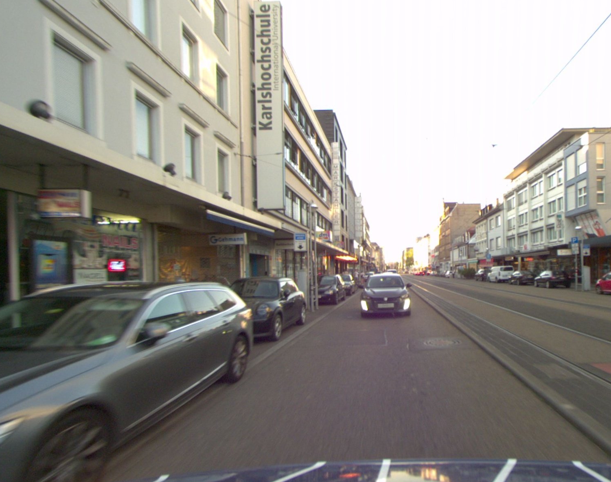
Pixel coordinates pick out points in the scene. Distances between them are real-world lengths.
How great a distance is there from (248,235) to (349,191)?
4529 cm

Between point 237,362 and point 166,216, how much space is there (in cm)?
656

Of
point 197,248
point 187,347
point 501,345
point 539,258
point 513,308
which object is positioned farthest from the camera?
point 539,258

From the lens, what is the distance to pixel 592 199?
2632cm

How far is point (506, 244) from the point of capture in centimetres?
4798

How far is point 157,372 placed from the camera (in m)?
3.75

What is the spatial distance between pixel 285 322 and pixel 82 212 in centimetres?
444

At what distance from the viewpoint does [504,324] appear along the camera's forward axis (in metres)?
9.35

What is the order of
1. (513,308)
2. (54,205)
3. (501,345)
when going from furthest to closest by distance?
(513,308)
(54,205)
(501,345)

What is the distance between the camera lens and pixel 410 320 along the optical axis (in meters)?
11.7

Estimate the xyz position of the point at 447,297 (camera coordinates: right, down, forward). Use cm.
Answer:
(774, 306, 1881)

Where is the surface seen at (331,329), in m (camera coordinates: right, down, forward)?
(0.82, 2.62, 10.78)

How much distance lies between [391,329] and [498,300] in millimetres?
9160

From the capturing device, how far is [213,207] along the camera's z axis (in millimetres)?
11031

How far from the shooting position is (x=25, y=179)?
8.01 meters

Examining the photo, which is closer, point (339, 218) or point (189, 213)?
point (189, 213)

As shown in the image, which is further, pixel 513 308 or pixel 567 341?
pixel 513 308

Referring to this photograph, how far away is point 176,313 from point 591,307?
14.7 meters

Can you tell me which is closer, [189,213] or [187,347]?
[187,347]

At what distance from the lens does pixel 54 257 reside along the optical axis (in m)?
8.57

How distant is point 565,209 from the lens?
3061 cm

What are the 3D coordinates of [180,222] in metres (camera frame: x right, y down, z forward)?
(-3.33, -0.47, 11.55)

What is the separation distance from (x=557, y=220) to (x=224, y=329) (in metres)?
35.4
